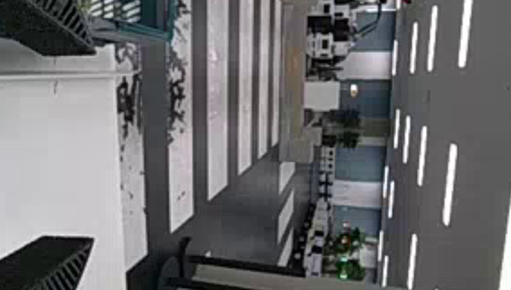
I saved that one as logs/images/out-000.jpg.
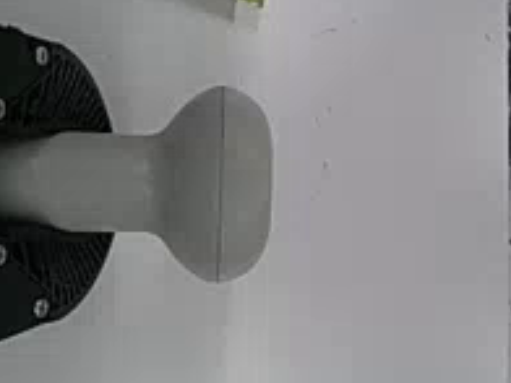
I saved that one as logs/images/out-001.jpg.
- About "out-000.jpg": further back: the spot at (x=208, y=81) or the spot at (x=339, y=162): spot at (x=339, y=162)
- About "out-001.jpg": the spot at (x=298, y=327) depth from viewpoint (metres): 0.33
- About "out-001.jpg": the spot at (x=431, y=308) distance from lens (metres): 0.41
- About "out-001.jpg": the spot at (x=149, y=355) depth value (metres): 0.28
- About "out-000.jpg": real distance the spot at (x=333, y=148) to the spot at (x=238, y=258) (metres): 9.83
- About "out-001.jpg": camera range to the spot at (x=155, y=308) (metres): 0.28
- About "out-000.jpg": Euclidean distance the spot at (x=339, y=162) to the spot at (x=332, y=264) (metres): 4.14
